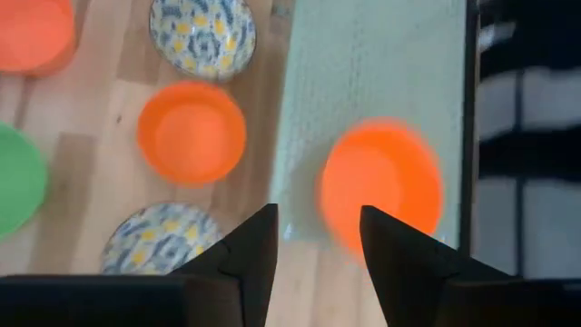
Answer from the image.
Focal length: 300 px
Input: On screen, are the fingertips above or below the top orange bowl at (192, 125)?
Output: Below.
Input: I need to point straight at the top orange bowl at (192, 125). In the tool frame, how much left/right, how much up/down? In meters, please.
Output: 0.13 m to the left, then 0.03 m down.
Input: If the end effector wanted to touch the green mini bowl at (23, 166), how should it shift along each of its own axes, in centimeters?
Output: 29 cm to the left, then 5 cm down, then 20 cm forward.
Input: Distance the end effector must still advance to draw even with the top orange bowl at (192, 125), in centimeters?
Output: 27 cm.
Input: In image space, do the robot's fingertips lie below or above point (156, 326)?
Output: Above.
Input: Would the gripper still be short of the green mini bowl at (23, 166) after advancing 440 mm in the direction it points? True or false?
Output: False.
